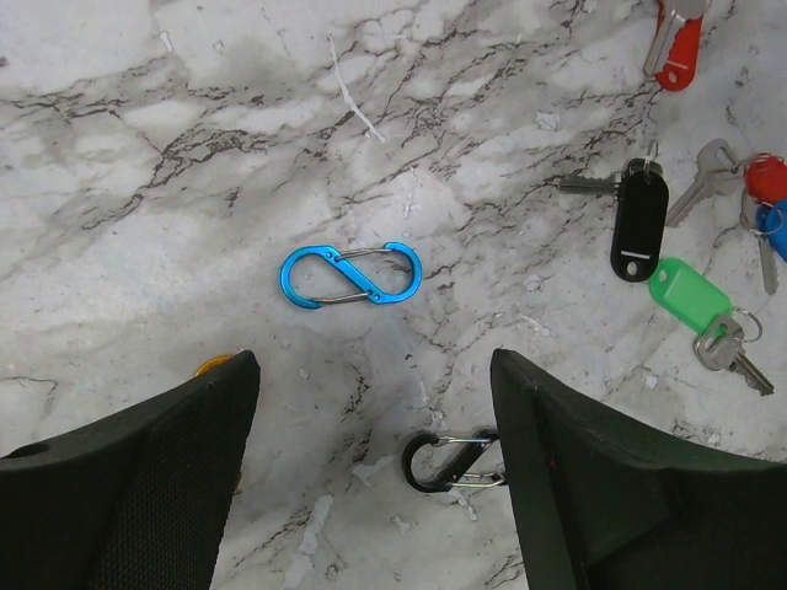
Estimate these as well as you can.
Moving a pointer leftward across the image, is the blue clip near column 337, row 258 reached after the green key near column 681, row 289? yes
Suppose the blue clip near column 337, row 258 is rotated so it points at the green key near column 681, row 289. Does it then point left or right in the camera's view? right
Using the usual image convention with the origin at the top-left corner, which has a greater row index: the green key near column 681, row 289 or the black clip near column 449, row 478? the black clip
